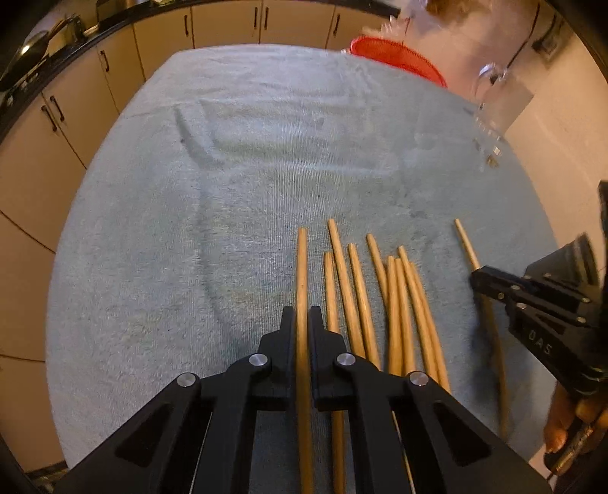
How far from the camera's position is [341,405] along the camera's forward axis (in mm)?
62

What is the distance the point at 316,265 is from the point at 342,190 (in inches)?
2.57

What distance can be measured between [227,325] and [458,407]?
0.388ft

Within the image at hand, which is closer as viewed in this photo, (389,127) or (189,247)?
(189,247)

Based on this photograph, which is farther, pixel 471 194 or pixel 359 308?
pixel 471 194

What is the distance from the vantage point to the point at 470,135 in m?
0.273

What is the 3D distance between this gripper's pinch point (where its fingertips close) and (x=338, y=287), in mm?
30

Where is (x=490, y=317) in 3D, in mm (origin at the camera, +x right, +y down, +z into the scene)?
(170, 58, 153)

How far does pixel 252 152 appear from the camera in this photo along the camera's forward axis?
0.175 meters

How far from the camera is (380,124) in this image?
223mm

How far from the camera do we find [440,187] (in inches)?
7.85

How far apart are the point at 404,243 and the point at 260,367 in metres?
0.139

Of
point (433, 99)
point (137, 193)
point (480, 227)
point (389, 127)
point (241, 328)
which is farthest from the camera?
point (433, 99)

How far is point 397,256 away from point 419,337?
0.197 ft

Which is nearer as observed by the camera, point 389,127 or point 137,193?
point 137,193

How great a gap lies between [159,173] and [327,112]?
6.93 inches

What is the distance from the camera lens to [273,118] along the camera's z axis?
0.197m

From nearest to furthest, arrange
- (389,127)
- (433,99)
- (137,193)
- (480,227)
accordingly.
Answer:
1. (137,193)
2. (480,227)
3. (389,127)
4. (433,99)

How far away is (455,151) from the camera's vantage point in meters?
0.237

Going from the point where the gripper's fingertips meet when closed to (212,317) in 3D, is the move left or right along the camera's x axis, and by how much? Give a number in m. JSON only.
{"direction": "left", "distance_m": 0.051}

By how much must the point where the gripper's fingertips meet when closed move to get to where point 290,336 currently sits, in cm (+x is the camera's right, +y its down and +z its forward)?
(-0.4, -0.2, -4.1)

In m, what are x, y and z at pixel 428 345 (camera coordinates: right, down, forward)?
(0.084, 0.062, 0.131)

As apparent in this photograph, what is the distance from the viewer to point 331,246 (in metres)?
0.153

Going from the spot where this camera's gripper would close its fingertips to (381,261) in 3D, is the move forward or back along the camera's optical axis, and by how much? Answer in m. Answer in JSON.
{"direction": "forward", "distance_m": 0.022}

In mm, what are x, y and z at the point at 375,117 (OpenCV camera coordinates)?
(85, -157, 227)

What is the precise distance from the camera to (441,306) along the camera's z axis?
15.0 centimetres

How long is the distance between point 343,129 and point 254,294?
0.177 meters
